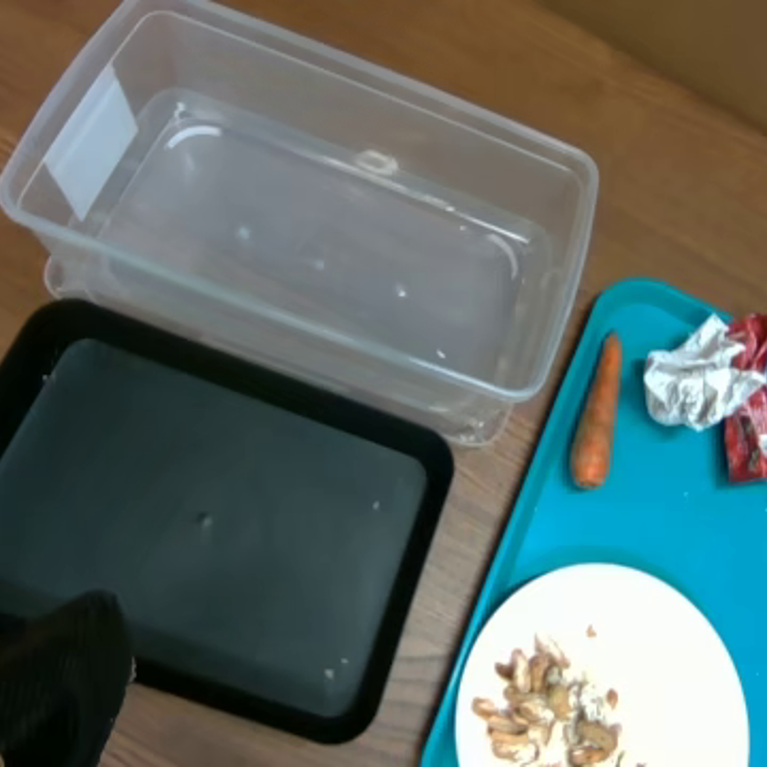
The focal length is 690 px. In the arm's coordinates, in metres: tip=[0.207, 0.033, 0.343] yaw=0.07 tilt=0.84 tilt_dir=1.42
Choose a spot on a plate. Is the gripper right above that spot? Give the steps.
Plate: at (653, 653)
Going straight down, the gripper lands at: (322, 639)
Gap right in the picture ≈ 0.213 m
Gap up in the picture ≈ -0.007 m
Picture right, in the arm's axes = (cos(yaw), sin(yaw)) = (cos(0.07), sin(0.07)) = (0.998, 0.070)
Picture up, in the arm's axes = (-sin(yaw), cos(yaw)) = (-0.070, 0.998)
Move = gap right · picture right + gap up · picture up = 0.213 · (0.998, 0.070) + (-0.007) · (-0.070, 0.998) = (0.213, 0.008) m
Target = tip + move = (0.207, 0.033) + (0.213, 0.008) = (0.420, 0.041) m
Distance to move = √(0.213² + 0.008²) = 0.213 m
Lined up (within 0.02 m)? 0.213 ≥ 0.02, so no
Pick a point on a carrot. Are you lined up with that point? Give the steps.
Carrot: at (591, 459)
Going straight down, the gripper lands at: (322, 639)
Gap right in the picture ≈ 0.170 m
Gap up in the picture ≈ 0.116 m
Picture right, in the arm's axes = (cos(yaw), sin(yaw)) = (cos(0.07), sin(0.07)) = (0.998, 0.070)
Picture up, in the arm's axes = (-sin(yaw), cos(yaw)) = (-0.070, 0.998)
Move = gap right · picture right + gap up · picture up = 0.170 · (0.998, 0.070) + 0.116 · (-0.070, 0.998) = (0.162, 0.128) m
Target = tip + move = (0.207, 0.033) + (0.162, 0.128) = (0.369, 0.161) m
Distance to move = √(0.162² + 0.128²) = 0.206 m
Lined up (within 0.02 m)? 0.206 ≥ 0.02, so no
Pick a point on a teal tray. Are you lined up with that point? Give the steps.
Teal tray: at (723, 540)
Going straight down, the gripper lands at: (322, 639)
Gap right in the picture ≈ 0.279 m
Gap up in the picture ≈ 0.070 m
Picture right, in the arm's axes = (cos(yaw), sin(yaw)) = (cos(0.07), sin(0.07)) = (0.998, 0.070)
Picture up, in the arm's axes = (-sin(yaw), cos(yaw)) = (-0.070, 0.998)
Move = gap right · picture right + gap up · picture up = 0.279 · (0.998, 0.070) + 0.070 · (-0.070, 0.998) = (0.274, 0.089) m
Target = tip + move = (0.207, 0.033) + (0.274, 0.089) = (0.481, 0.122) m
Distance to move = √(0.274² + 0.089²) = 0.288 m
Lined up (within 0.02 m)? 0.288 ≥ 0.02, so no
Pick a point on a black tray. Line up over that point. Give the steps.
Black tray: at (165, 478)
Going straight down, the gripper lands at: (322, 639)
Gap right in the picture ≈ -0.102 m
Gap up in the picture ≈ 0.092 m
Picture right, in the arm's axes = (cos(yaw), sin(yaw)) = (cos(0.07), sin(0.07)) = (0.998, 0.070)
Picture up, in the arm's axes = (-sin(yaw), cos(yaw)) = (-0.070, 0.998)
Move = gap right · picture right + gap up · picture up = -0.102 · (0.998, 0.070) + 0.092 · (-0.070, 0.998) = (-0.108, 0.085) m
Target = tip + move = (0.207, 0.033) + (-0.108, 0.085) = (0.099, 0.118) m
Distance to move = √((-0.108)² + 0.085²) = 0.137 m
Lined up already (within 0.02 m)? 0.137 ≥ 0.02, so no
